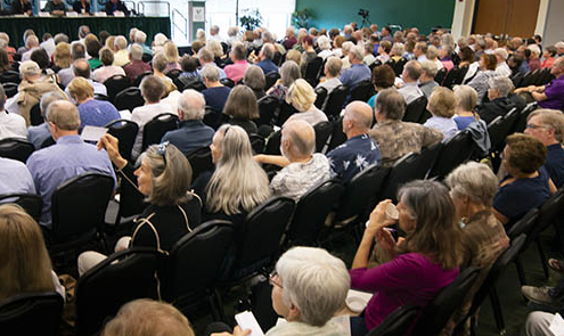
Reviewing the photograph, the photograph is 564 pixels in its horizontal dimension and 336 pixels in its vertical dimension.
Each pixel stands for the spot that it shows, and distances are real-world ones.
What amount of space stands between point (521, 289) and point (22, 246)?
3.59 metres

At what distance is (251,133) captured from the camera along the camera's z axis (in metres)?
5.23

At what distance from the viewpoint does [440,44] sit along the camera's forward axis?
13.4m

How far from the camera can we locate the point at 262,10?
78.5 feet

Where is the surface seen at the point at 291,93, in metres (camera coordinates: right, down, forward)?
(0.09, -0.76, 5.91)

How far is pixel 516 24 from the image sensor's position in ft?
59.2

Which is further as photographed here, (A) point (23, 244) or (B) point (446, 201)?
(B) point (446, 201)

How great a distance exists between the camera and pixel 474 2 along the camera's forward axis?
736 inches

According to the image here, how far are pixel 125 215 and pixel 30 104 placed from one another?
2372 millimetres

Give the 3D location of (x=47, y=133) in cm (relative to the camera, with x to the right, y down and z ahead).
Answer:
(-218, -31, 509)

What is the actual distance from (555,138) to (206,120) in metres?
3.55

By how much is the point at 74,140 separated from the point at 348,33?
36.2 feet

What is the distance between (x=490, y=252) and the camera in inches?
118

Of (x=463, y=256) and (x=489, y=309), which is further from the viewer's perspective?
(x=489, y=309)

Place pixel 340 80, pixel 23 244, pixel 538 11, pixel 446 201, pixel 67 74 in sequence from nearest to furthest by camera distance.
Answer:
1. pixel 23 244
2. pixel 446 201
3. pixel 67 74
4. pixel 340 80
5. pixel 538 11

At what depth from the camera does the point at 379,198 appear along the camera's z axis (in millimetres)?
4494

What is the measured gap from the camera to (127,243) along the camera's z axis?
3063 millimetres

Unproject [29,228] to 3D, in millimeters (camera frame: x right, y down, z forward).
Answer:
(-1012, 243, 2158)

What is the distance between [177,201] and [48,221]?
1.29 m

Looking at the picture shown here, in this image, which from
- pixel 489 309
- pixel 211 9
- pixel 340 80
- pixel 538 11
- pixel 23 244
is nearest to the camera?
pixel 23 244

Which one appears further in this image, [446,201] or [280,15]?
[280,15]

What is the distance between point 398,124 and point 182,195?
2616 millimetres

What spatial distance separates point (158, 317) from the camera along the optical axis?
153 centimetres
